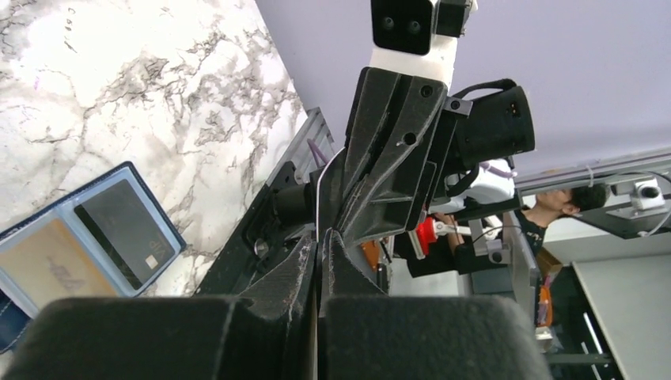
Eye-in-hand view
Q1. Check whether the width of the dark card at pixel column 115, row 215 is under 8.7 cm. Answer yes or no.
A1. Yes.

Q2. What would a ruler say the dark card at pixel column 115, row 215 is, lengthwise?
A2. About 8.2 cm.

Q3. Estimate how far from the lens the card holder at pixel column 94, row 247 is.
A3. About 26.7 cm.

